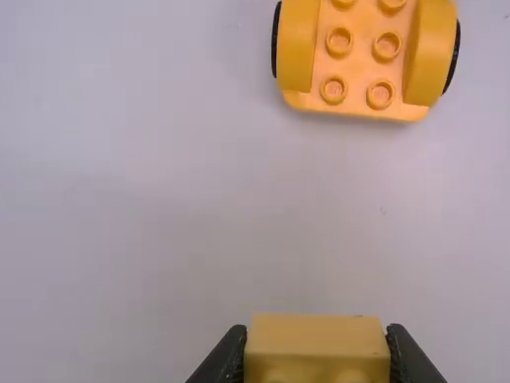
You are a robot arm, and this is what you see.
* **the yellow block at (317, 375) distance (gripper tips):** 1 centimetre
